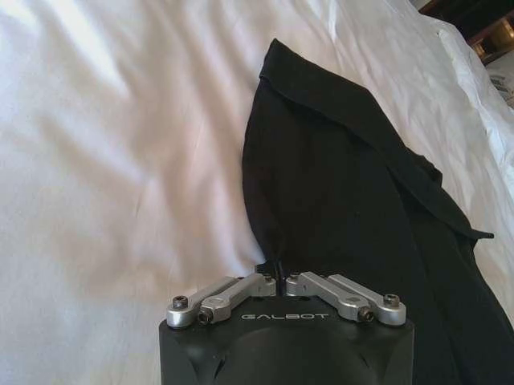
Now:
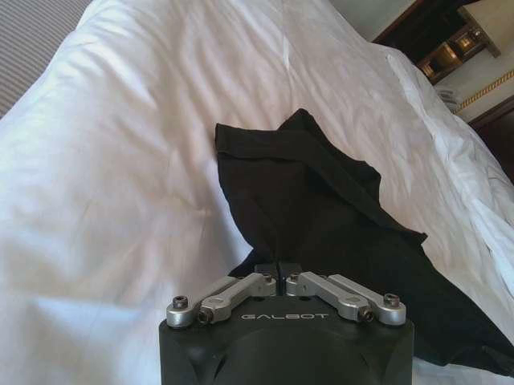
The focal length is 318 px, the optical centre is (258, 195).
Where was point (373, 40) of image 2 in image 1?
[420, 10]
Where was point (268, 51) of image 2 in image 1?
[311, 14]
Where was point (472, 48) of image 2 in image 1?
out of view
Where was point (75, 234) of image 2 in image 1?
out of view
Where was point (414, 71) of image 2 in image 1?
[468, 51]
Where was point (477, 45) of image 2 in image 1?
out of view
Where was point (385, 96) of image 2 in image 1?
[440, 81]
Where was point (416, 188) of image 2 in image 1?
[475, 204]
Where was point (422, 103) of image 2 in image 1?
[477, 90]
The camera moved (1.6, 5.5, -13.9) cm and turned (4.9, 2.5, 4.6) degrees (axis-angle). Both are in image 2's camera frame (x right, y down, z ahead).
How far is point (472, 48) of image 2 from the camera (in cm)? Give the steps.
In image 1: out of view, so can't triangulate
Estimated depth ≈ 225.0 cm
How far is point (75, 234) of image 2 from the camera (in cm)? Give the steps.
In image 1: out of view, so can't triangulate
Estimated depth ≈ 22.3 cm
